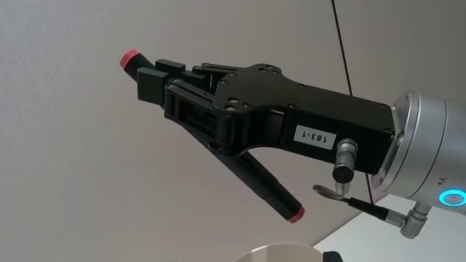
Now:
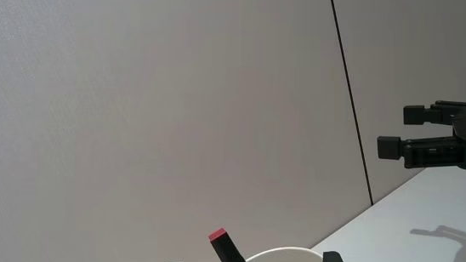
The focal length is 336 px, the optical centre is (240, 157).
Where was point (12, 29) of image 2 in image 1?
[12, 26]
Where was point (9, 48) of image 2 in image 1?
[9, 46]
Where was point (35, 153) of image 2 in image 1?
[34, 151]
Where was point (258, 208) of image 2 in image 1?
[258, 208]
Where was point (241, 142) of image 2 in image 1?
hidden
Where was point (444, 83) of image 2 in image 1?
[444, 84]
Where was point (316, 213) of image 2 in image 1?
[316, 213]
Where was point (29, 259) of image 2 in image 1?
[27, 258]
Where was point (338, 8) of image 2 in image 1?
[338, 8]
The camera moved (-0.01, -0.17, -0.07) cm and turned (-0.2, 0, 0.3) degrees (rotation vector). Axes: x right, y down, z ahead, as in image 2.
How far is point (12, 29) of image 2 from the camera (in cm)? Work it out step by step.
Match in image 1: (12, 26)
Lens distortion: small
Corrected for the turn = (12, 26) rotated by (0.2, 0, -0.3) degrees = (11, 26)
Parallax in y = 26 - 29 = -3 px, too small to triangulate
Depth by eye ≈ 26.5 cm
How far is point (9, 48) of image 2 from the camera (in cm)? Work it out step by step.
Match in image 1: (9, 46)
Lens distortion: small
Corrected for the turn = (9, 46) rotated by (0.2, 0, -0.3) degrees = (8, 46)
Parallax in y = 46 - 48 = -2 px, too small to triangulate
Depth by eye ≈ 26.6 cm
